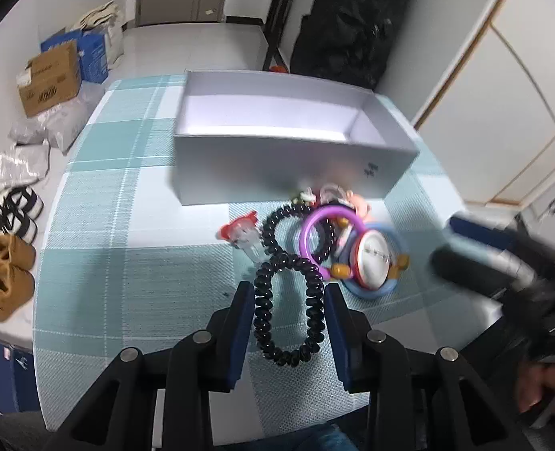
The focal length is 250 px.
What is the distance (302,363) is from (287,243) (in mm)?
81

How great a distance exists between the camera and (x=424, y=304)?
167mm

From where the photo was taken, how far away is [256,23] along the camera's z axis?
1.741 metres

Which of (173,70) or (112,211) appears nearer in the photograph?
(112,211)

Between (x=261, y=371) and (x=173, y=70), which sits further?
(x=173, y=70)

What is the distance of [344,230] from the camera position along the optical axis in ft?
0.549

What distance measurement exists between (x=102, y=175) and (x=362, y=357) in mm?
215

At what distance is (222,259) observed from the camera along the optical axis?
15.5 cm

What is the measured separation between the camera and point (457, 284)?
0.088 meters

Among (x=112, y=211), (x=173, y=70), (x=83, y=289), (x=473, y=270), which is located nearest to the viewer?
(x=473, y=270)

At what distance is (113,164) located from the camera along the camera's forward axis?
0.174 m

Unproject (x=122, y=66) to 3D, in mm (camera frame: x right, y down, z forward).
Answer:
(-922, -932, 1009)

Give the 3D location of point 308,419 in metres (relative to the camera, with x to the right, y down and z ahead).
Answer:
(0.017, 0.112, 0.110)

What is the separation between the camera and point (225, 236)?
15.2 cm

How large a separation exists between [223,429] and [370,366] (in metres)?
0.096

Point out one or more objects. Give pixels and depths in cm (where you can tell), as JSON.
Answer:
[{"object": "black coil hair tie", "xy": [307, 278]}, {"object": "purple ring", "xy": [305, 232]}, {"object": "empty grey box", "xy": [288, 157], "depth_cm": 14.9}, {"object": "black bag", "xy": [352, 21]}, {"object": "red clip", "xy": [240, 231], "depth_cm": 15.2}, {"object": "white round badge", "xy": [372, 253], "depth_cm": 15.6}]

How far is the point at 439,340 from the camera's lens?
15.1cm

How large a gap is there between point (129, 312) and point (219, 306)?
0.186 ft
